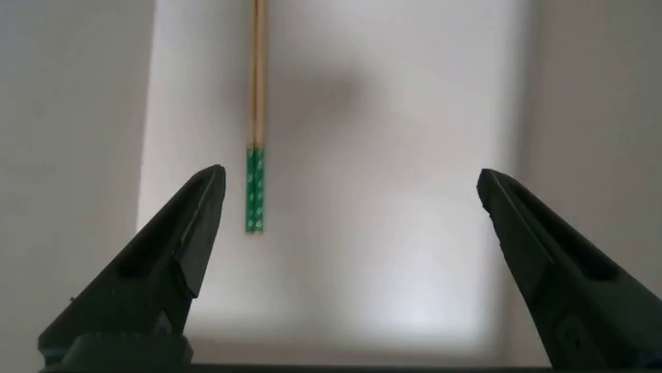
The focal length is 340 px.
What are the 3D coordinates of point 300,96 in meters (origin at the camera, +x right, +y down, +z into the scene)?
(-0.025, -0.077, 0.296)

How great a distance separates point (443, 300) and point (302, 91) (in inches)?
8.84

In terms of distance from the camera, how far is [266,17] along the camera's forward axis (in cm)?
28.6

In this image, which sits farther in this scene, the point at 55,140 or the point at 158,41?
the point at 158,41

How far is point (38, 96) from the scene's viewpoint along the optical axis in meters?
0.174

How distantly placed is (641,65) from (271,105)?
250 mm

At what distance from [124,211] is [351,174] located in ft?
0.609

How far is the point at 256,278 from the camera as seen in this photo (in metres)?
0.293

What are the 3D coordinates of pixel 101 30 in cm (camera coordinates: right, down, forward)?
(-14.5, -9.9, 21.5)

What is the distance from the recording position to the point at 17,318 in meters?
0.175

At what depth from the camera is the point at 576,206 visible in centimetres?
22.5

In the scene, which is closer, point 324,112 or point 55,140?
point 55,140

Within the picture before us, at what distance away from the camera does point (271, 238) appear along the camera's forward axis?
0.294 m

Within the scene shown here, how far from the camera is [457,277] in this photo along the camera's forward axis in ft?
1.003

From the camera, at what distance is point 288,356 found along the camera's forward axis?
294mm

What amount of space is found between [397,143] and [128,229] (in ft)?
0.776

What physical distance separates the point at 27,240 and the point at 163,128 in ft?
0.430

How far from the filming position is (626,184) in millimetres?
192

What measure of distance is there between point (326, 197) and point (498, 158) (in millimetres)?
158

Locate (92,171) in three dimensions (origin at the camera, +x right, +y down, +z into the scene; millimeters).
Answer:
(-155, -9, 221)
